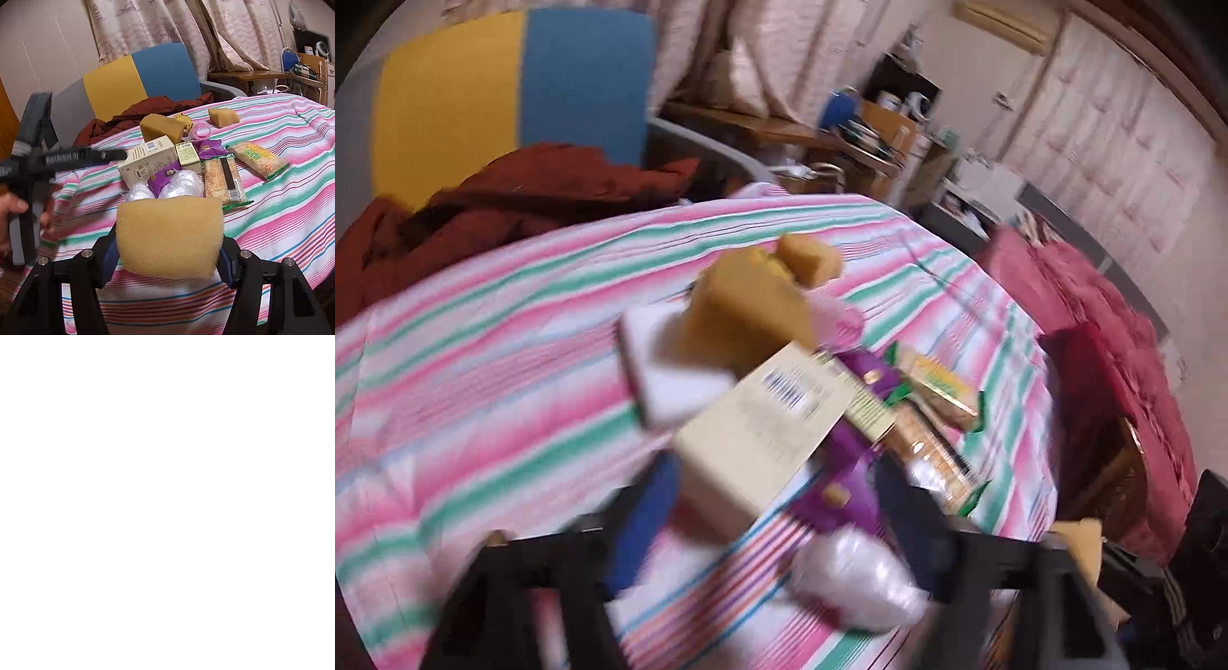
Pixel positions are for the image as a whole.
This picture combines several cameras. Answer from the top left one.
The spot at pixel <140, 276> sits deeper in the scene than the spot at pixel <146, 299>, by 2.4 cm.
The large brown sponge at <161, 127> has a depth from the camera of 31.3 cm.
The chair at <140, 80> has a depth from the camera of 94.8 cm.
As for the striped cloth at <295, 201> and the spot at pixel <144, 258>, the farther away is the striped cloth at <295, 201>.
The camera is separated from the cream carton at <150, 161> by 24.1 cm.
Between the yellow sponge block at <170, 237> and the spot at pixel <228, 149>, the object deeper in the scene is the spot at pixel <228, 149>.
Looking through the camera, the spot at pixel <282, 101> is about 42.7 cm away.
